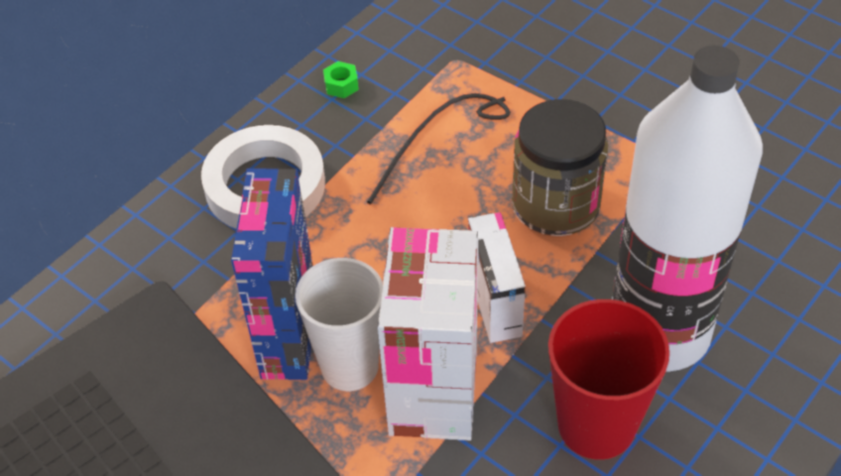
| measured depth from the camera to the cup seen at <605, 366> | 3.2 ft. |
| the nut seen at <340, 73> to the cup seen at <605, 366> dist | 1.5 ft. |
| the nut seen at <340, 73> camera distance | 4.1 ft. |
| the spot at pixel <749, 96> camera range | 4.0 ft. |
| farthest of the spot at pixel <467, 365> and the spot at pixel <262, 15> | The spot at pixel <262, 15>. |
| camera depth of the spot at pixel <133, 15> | 8.3 ft. |
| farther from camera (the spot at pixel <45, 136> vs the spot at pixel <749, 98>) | The spot at pixel <45, 136>. |
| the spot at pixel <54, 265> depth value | 3.7 ft. |
